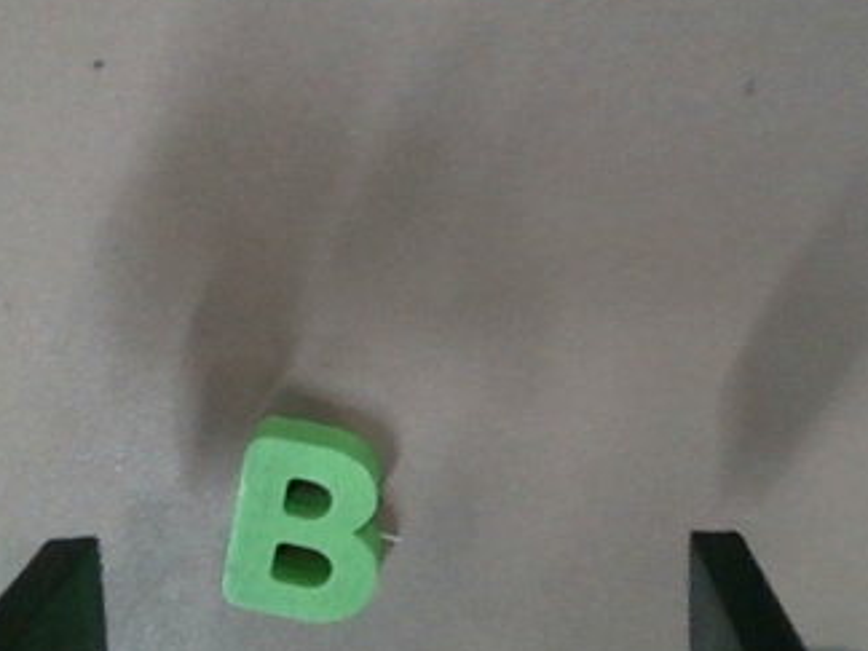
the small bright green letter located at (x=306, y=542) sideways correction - 1.5 centimetres left
